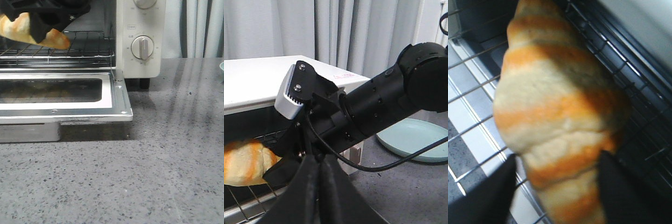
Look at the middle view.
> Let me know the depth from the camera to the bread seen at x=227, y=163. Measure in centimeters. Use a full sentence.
Seen from the camera, the bread seen at x=227, y=163 lies at a depth of 33.2 centimeters.
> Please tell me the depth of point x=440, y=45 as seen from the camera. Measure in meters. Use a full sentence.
The estimated depth of point x=440, y=45 from the camera is 0.270 meters.
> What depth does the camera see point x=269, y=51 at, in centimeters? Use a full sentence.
From the viewpoint of this photo, point x=269, y=51 is 64.2 centimeters away.
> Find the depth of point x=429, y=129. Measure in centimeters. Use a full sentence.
Looking through the camera, point x=429, y=129 is about 71.1 centimeters away.
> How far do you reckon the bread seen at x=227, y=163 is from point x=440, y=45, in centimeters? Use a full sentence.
distance from the bread seen at x=227, y=163 to point x=440, y=45 is roughly 27.6 centimeters
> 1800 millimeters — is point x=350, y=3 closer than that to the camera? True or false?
True
